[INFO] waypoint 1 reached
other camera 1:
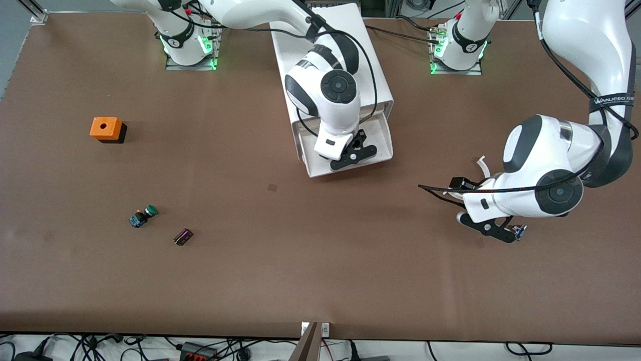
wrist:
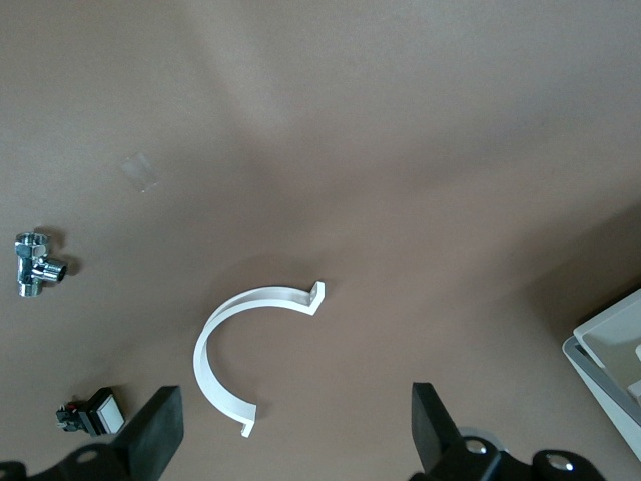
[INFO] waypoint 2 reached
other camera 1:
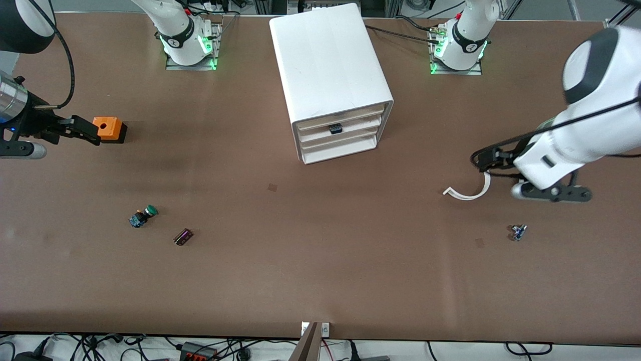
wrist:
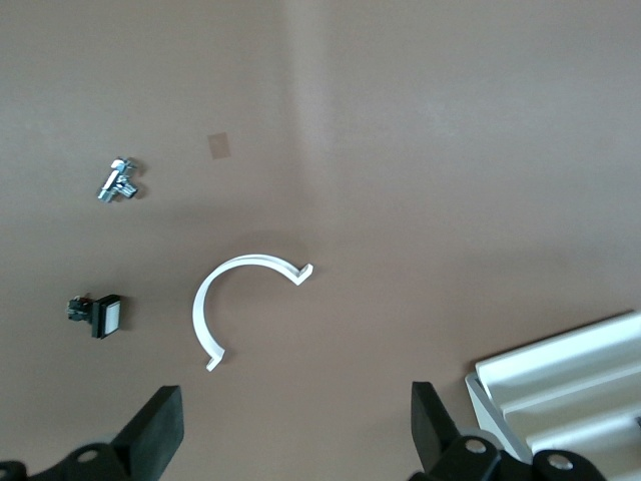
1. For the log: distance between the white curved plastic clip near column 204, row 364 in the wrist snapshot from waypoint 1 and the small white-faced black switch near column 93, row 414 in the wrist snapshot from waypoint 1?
The distance is about 12.2 centimeters.
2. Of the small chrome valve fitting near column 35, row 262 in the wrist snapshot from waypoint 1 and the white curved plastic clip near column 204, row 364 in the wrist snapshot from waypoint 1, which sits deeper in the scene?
the white curved plastic clip
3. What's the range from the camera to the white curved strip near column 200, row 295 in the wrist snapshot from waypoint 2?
51.1 centimeters or so.
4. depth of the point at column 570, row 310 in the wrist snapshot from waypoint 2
About 54.5 centimeters from the camera.
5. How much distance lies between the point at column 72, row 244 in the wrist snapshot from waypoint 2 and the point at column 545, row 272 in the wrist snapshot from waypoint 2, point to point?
Best guess: 63.5 centimeters.
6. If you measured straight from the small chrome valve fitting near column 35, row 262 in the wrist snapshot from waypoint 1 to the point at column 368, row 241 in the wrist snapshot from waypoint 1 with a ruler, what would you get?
Estimated: 30.2 centimeters.
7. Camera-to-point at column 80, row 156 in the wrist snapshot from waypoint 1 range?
Maybe 32.8 centimeters.
